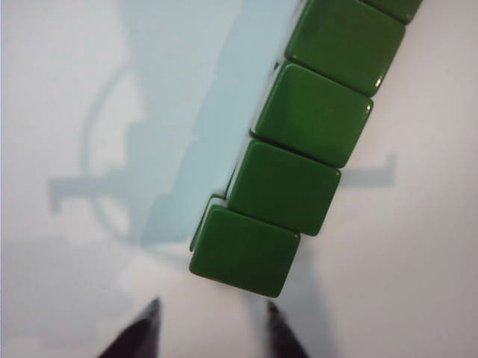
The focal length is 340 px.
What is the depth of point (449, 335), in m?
0.22
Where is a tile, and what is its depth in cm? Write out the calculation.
Location: (314, 115)
Endpoints: (269, 96), (357, 137)
Size in pixels = sqrt((357 - 269)^2 + (137 - 96)^2) = 97 px
Real size: about 4.3 cm
Depth = focal length * real size / size in pixels = 340 * 4.3 / 97 = 15.1 cm
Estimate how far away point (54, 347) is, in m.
0.20
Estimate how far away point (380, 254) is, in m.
0.21
